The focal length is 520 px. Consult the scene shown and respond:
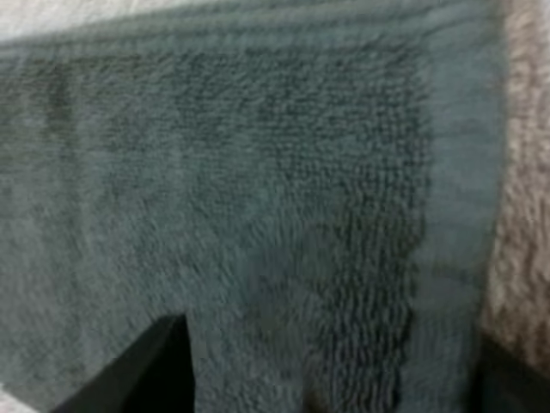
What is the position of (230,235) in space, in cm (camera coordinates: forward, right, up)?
(13.1, -1.3, -0.5)

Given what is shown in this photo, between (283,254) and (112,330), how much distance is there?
6.9cm

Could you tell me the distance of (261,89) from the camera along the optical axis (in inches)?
4.71

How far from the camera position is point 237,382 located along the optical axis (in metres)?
0.134

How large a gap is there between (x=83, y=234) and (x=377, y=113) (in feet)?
0.336

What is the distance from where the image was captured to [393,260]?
0.107 meters

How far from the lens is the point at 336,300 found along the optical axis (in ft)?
0.379

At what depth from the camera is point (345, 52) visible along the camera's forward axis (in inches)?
4.24

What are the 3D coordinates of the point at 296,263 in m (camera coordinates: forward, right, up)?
(0.121, 0.003, -0.011)

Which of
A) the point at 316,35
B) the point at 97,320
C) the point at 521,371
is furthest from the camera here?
the point at 97,320

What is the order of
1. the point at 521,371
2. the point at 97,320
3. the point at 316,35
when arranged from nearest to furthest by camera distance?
1. the point at 521,371
2. the point at 316,35
3. the point at 97,320

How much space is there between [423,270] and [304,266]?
0.027 metres

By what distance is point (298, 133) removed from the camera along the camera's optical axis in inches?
4.56

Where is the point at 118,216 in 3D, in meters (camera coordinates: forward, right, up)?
(0.154, -0.048, -0.001)

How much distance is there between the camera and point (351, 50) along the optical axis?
107 mm

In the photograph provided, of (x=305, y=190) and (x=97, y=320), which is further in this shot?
(x=97, y=320)

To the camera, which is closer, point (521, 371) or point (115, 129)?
point (521, 371)

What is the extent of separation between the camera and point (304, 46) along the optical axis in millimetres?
113

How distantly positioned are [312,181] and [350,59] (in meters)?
0.027

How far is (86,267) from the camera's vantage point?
0.536 ft

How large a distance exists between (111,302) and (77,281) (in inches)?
0.63
